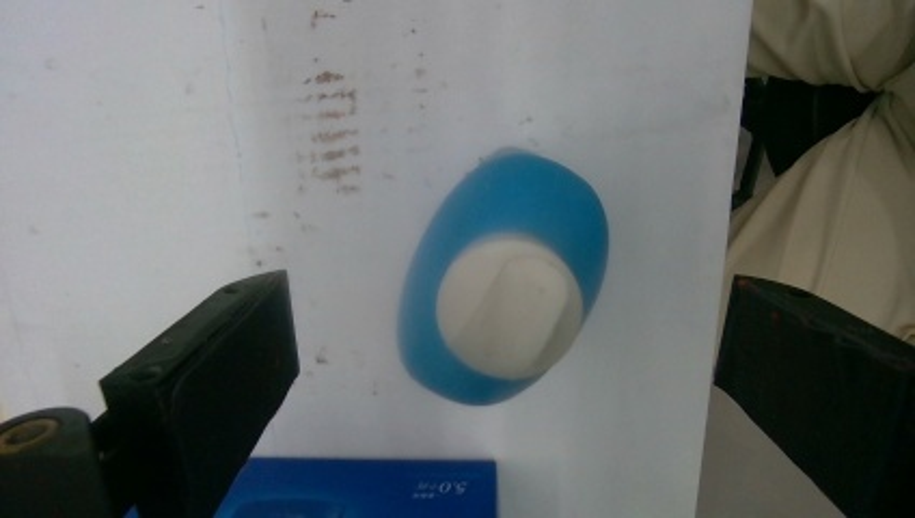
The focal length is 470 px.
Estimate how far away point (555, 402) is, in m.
0.312
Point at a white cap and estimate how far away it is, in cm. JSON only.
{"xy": [510, 309], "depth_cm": 9.7}
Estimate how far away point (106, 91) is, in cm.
29.1
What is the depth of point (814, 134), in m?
0.460
